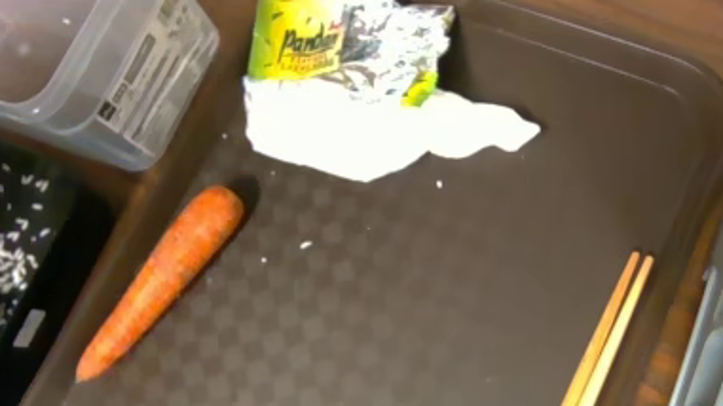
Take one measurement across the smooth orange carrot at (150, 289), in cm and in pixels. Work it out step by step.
Actual size: about 13.7 cm
Edges: (77, 376), (233, 192)
Apparent size = sqrt((233 - 77)^2 + (376 - 192)^2) = 241 px
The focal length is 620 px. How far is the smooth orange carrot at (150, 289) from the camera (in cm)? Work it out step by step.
Distance = focal length * actual size / apparent size = 620 * 13.7 / 241 = 35.2 cm
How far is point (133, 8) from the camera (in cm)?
32.8
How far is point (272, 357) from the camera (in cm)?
34.3
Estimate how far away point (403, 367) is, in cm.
33.0
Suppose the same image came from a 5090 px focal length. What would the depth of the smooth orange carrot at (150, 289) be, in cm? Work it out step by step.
Distance = focal length * actual size / apparent size = 5090 * 13.7 / 241 = 289.3 cm
